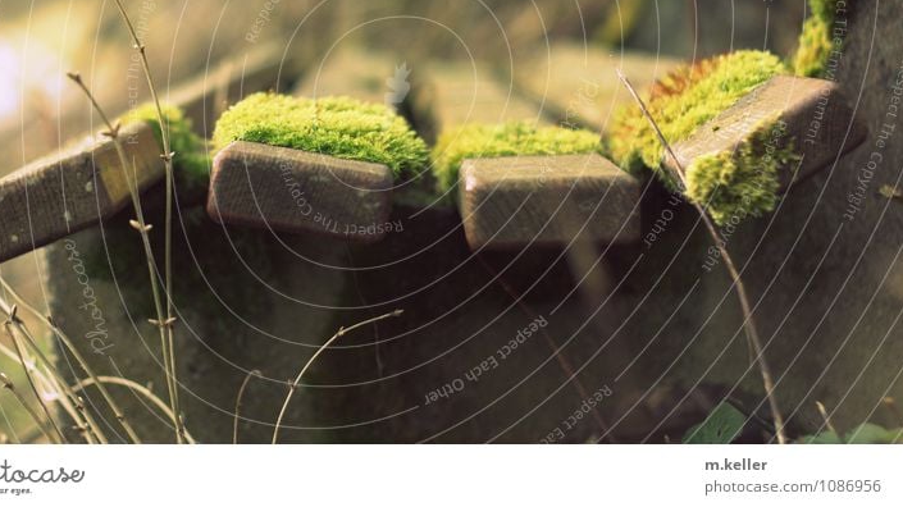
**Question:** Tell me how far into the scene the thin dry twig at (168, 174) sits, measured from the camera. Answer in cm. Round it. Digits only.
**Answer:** 45

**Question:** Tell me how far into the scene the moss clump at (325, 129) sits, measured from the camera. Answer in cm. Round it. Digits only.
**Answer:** 46

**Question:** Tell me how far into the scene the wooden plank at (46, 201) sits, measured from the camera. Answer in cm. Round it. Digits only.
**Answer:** 45

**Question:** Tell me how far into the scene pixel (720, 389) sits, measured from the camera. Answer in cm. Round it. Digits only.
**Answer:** 49

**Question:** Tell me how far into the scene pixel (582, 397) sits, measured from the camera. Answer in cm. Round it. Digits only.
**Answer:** 50

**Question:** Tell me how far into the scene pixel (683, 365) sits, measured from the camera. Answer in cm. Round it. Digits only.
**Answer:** 50

